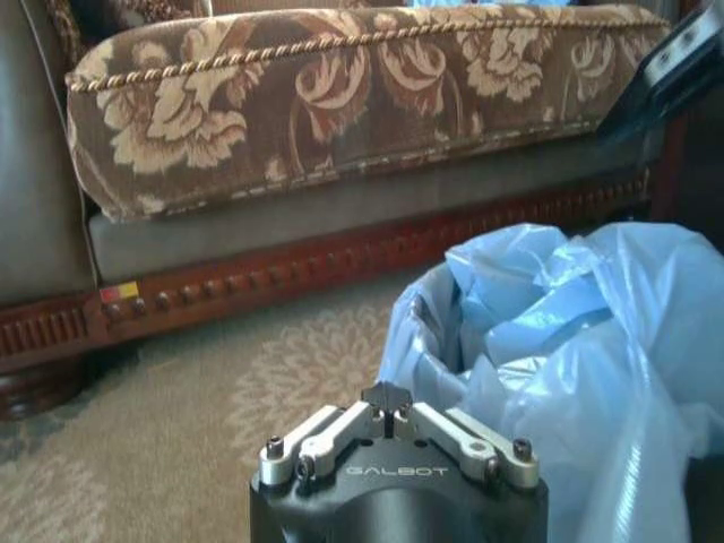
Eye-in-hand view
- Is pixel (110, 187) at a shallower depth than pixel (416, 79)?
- Yep.
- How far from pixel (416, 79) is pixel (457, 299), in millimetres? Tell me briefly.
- About 442 millimetres, straight-line.
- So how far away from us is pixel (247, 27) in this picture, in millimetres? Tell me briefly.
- Close to 589 millimetres.
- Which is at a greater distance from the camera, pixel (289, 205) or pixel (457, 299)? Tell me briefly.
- That would be pixel (289, 205).
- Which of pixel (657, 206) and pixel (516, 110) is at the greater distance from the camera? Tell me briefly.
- I think pixel (516, 110).
